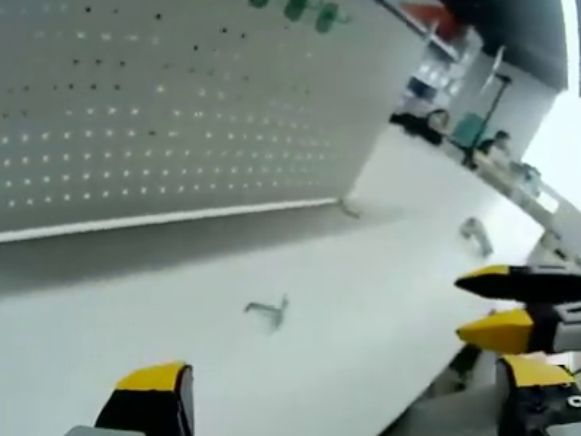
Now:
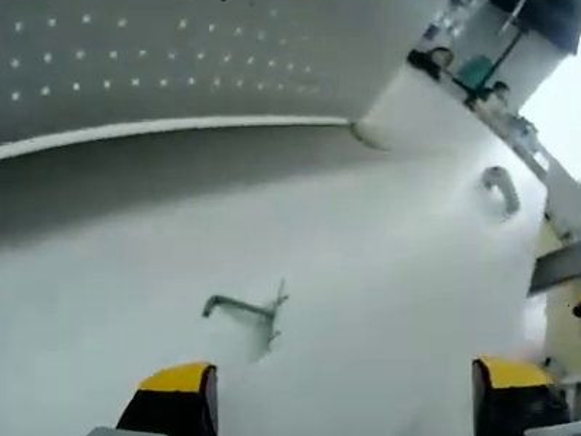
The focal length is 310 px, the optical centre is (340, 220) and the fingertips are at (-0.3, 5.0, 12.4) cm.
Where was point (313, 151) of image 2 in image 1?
[304, 225]
